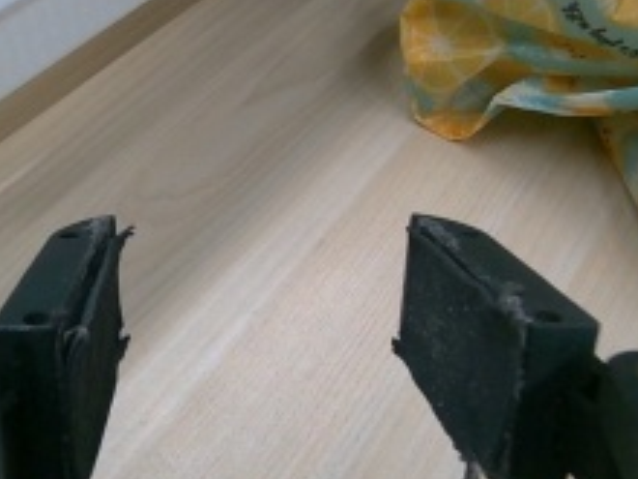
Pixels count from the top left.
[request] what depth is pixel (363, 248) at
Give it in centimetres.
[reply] 24.4 centimetres
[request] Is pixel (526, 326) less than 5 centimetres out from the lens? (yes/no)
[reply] No
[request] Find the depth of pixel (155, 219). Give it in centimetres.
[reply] 24.3 centimetres
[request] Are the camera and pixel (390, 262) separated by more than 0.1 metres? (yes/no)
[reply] Yes
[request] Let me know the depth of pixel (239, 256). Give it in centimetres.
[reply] 23.6 centimetres
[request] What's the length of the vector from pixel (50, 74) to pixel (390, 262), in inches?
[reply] 7.3 inches
